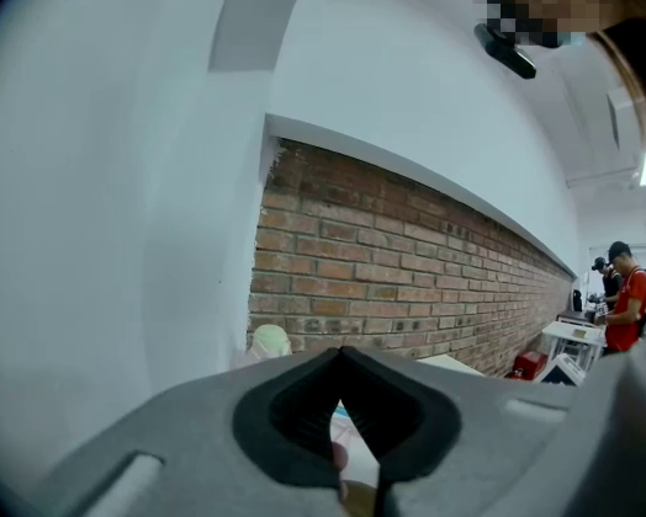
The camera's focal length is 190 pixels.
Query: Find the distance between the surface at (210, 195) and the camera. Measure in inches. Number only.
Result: 11.3
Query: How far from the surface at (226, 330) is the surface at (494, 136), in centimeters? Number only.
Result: 125.6
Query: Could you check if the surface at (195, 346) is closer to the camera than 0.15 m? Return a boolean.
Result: false
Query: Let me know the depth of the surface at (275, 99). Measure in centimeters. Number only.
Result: 34.5
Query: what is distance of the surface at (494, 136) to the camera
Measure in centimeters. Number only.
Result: 57.0
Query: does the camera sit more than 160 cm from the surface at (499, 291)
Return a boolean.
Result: false
